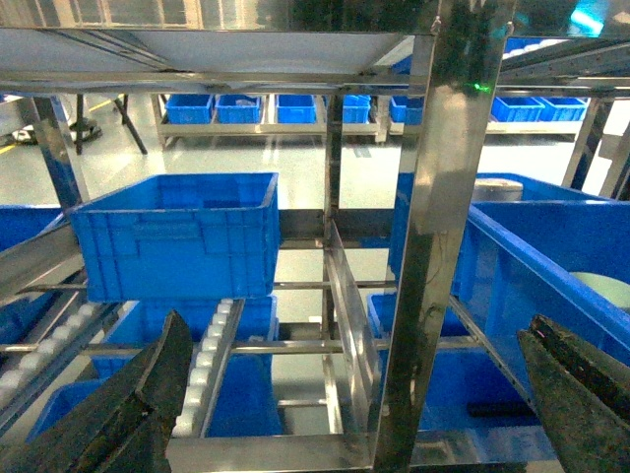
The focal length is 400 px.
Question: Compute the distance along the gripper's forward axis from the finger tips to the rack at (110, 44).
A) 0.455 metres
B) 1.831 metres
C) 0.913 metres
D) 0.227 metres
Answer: D

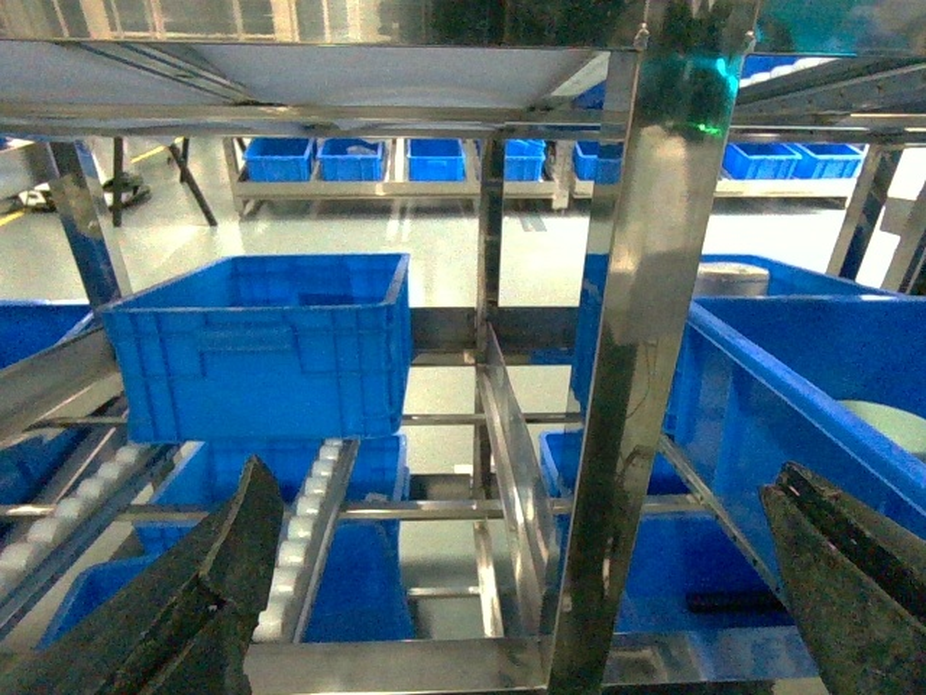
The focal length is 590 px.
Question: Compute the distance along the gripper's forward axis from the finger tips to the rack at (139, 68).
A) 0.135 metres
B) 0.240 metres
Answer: B

